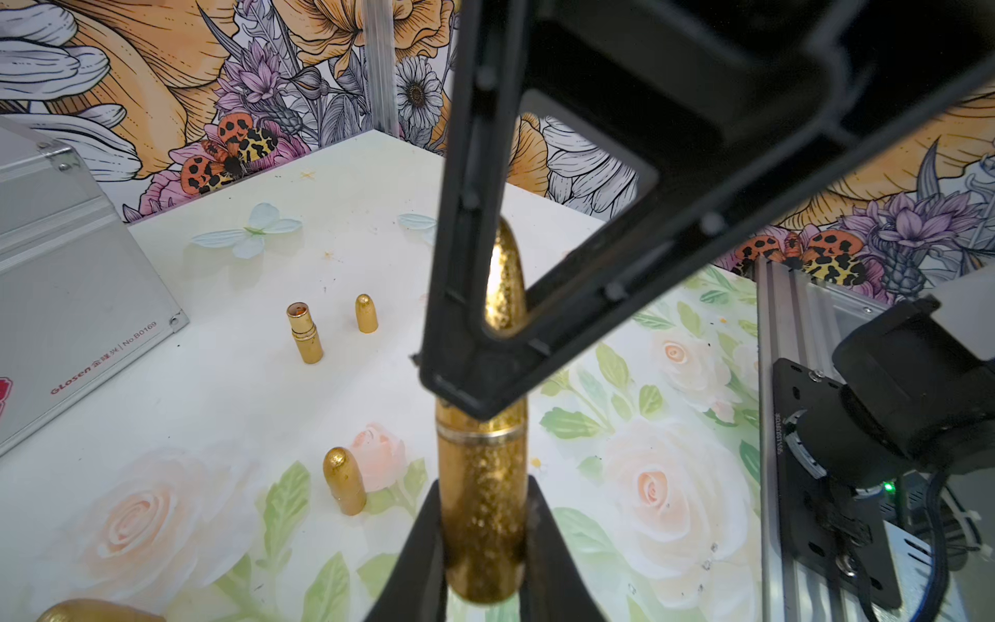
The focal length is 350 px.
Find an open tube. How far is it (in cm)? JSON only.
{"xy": [304, 333], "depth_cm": 30.4}
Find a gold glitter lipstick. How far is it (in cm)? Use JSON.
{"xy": [483, 472], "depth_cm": 7.1}
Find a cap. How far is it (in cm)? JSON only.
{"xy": [345, 480], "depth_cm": 21.4}
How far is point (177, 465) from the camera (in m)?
0.260
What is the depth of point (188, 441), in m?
0.271
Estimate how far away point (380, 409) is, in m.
0.307
